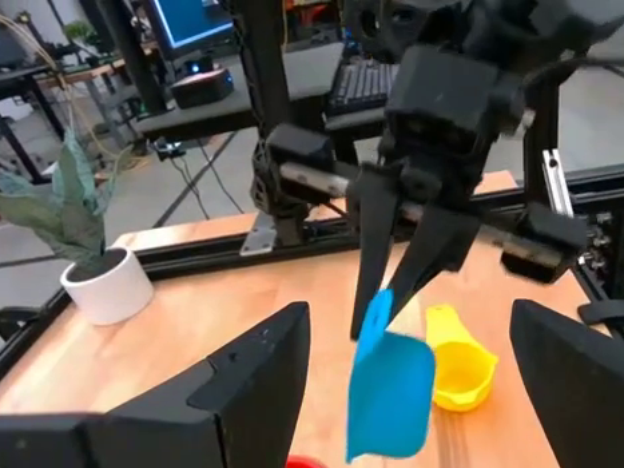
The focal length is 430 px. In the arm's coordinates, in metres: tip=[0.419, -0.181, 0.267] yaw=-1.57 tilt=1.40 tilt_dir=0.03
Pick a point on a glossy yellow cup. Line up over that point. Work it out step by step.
Glossy yellow cup: at (466, 363)
Spot straight below the gripper: below the image
Gap right in the image ≈ 0.036 m
Gap up in the image ≈ 0.210 m
Image right, in the arm's axes = (cos(yaw), sin(yaw)) = (cos(-1.57), sin(-1.57)) = (0.001, -1.000)
Image up, in the arm's axes = (-sin(yaw), cos(yaw)) = (1.000, 0.001)
Move = gap right × image right + gap up × image up = 0.036 × (0.001, -1.000) + 0.210 × (1.000, 0.001) = (0.210, -0.036) m
Target = tip + move = (0.419, -0.181) + (0.210, -0.036) = (0.629, -0.217) m
Distance to move = √(0.210² + (-0.036)²) = 0.213 m
Already lined up (within 0.02 m)? 0.213 ≥ 0.02, so no
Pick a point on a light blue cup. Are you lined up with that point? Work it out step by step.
Light blue cup: at (392, 380)
Spot straight below the gripper: below the image
Gap right in the image ≈ -0.019 m
Gap up in the image ≈ 0.075 m
Image right, in the arm's axes = (cos(yaw), sin(yaw)) = (cos(-1.57), sin(-1.57)) = (0.001, -1.000)
Image up, in the arm's axes = (-sin(yaw), cos(yaw)) = (1.000, 0.001)
Move = gap right × image right + gap up × image up = -0.019 × (0.001, -1.000) + 0.075 × (1.000, 0.001) = (0.075, 0.019) m
Target = tip + move = (0.419, -0.181) + (0.075, 0.019) = (0.494, -0.162) m
Distance to move = √(0.075² + 0.019²) = 0.077 m
Lined up (within 0.02 m)? 0.077 ≥ 0.02, so no
